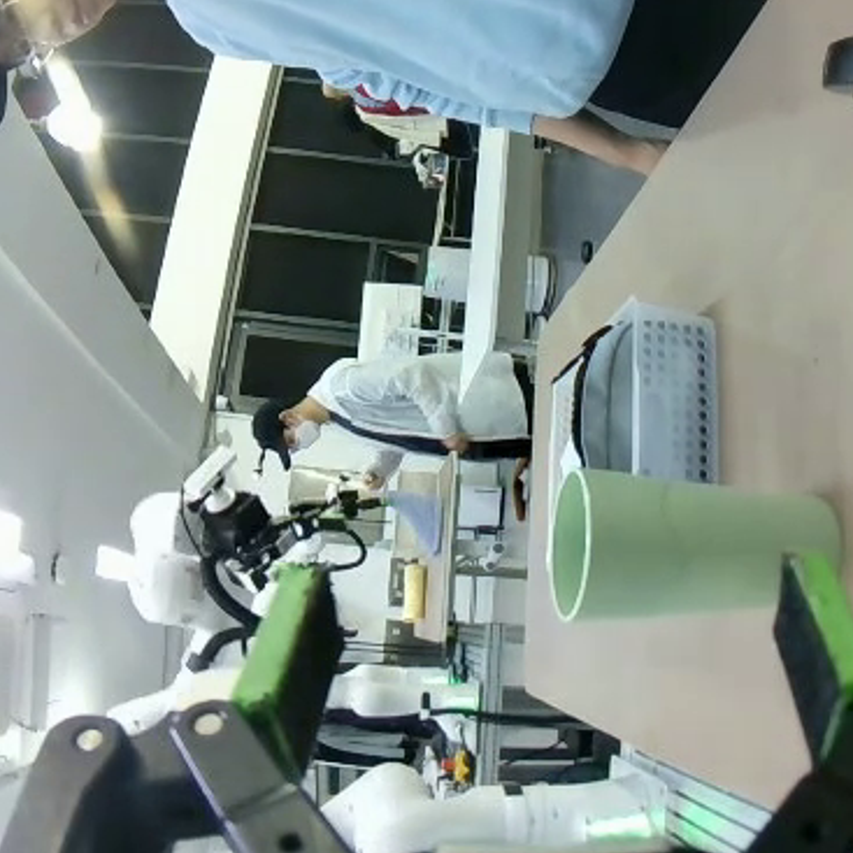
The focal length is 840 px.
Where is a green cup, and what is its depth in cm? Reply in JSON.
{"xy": [638, 547], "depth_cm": 42.4}
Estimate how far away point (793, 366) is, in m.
0.543
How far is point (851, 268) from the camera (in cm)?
47.9
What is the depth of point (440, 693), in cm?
239.4
